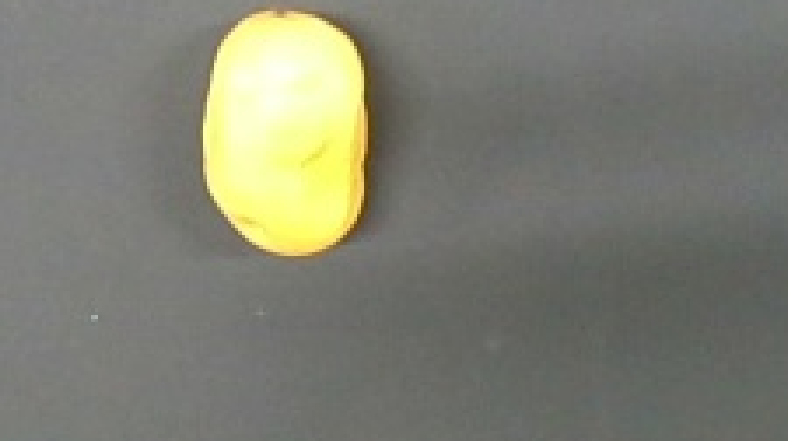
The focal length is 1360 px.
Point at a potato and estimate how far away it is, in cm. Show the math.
Pixel: (288, 134)
Edges: (285, 12), (285, 257)
Span in the image = 257 − 12 = 245 px
Real span ≈ 9.0 cm
Distance from the camera = focal length × real span / span in the image = 1360 × 9.0 / 245 = 50.0 cm
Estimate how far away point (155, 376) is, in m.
0.556
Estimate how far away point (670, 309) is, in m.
0.544
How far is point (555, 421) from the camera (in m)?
0.554
